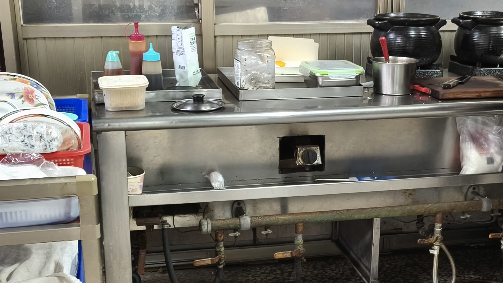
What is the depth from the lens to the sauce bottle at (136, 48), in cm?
266.8
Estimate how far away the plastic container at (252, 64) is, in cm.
261.5
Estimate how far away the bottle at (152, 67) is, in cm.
259.6
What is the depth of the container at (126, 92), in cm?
243.9
